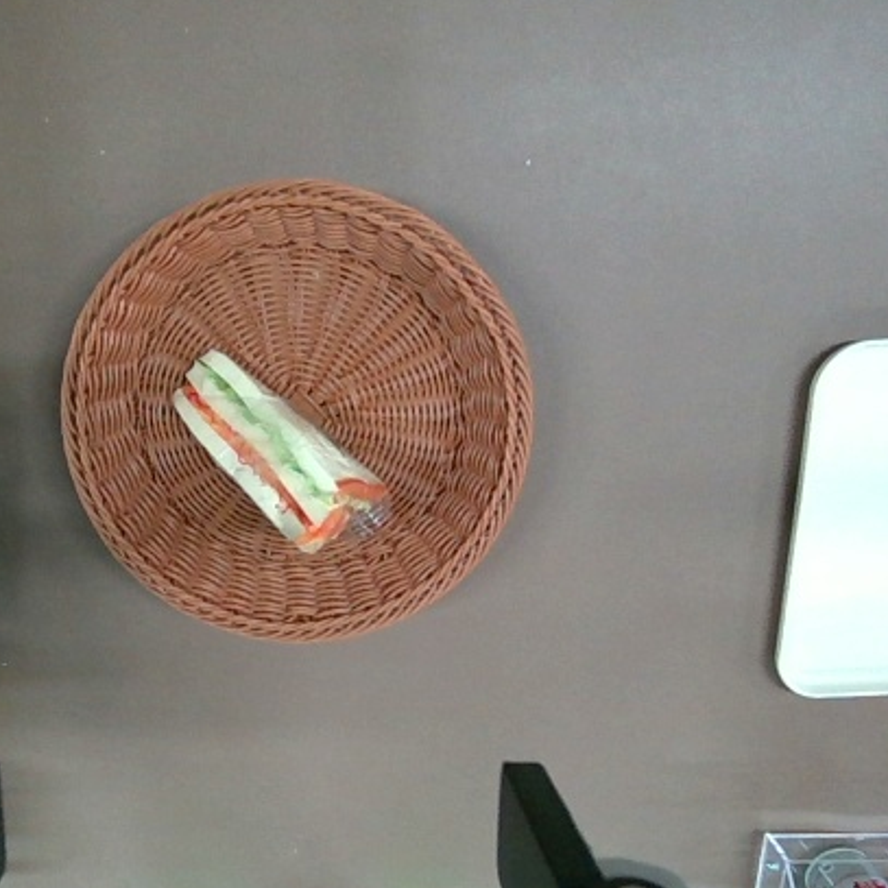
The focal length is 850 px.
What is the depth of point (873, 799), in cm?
66.5
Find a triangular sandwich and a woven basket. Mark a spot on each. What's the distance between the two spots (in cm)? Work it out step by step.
Triangular sandwich: at (276, 452), depth ≈ 48.9 cm
Woven basket: at (435, 297), depth ≈ 52.8 cm
Gap across the image ≈ 13.9 cm
Depth gap = 52.8 − 48.9 = 3.9 cm
Total distance = √(gap across the image² + depth gap²) = √(13.9² + 3.9²) = 14.4 cm
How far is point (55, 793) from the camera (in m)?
0.68
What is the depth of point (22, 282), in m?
0.56
